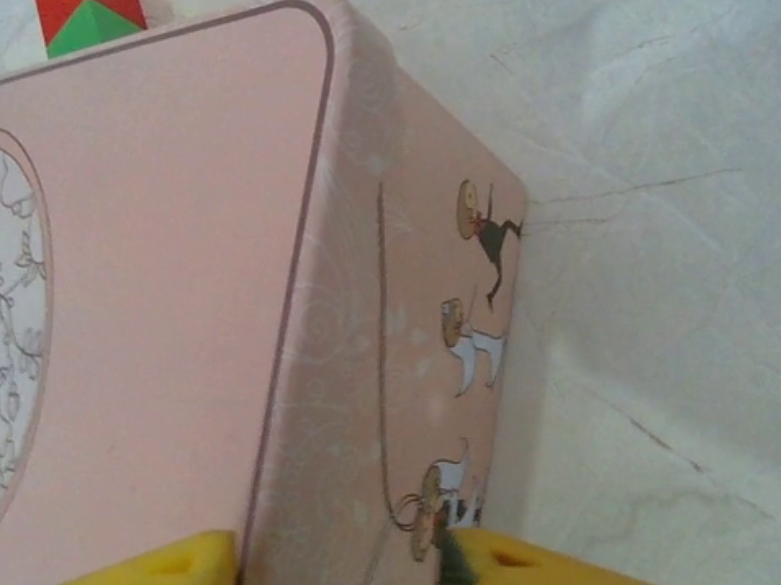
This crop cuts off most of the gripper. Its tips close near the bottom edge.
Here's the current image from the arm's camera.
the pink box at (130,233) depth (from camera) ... 4.8in
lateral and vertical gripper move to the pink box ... left 1.6in, up 1.3in
